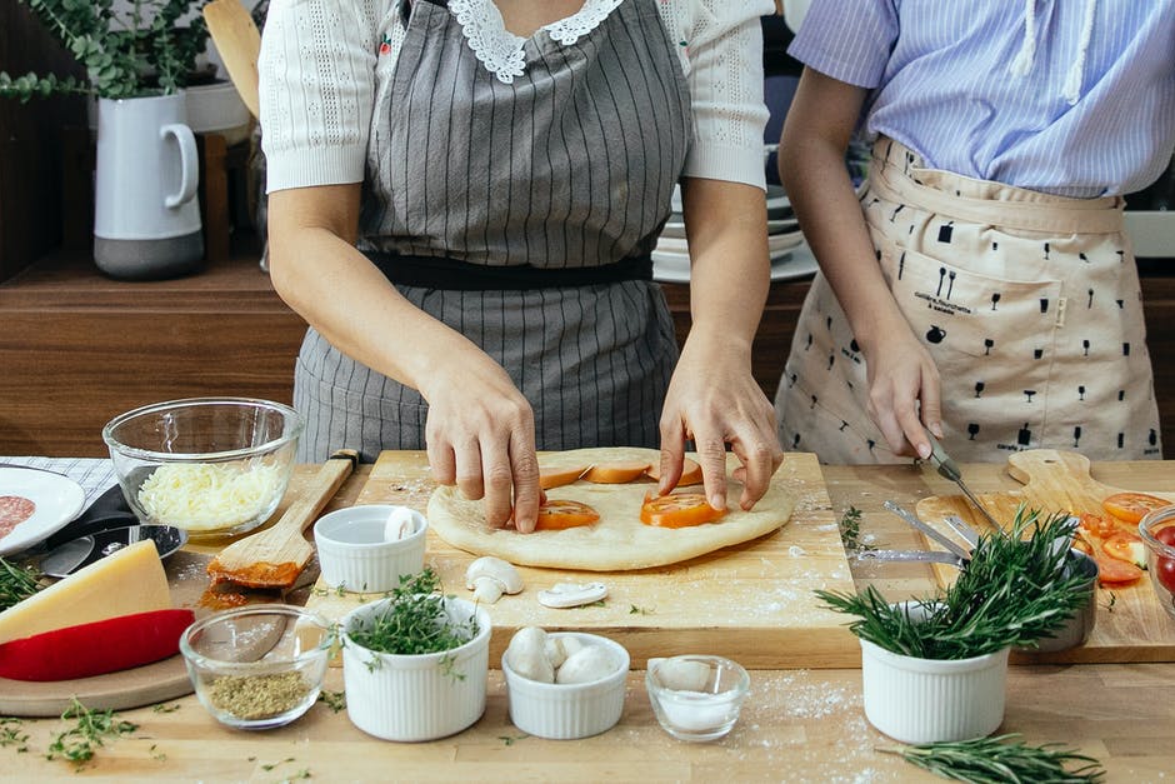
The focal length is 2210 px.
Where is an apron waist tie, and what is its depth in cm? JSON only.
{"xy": [503, 275], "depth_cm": 199.0}
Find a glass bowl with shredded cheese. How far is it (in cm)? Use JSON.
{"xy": [204, 462], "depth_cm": 177.2}
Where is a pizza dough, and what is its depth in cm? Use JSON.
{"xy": [613, 524], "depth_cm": 175.5}
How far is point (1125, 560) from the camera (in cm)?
173.8
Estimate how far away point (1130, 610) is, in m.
1.664
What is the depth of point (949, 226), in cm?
210.7
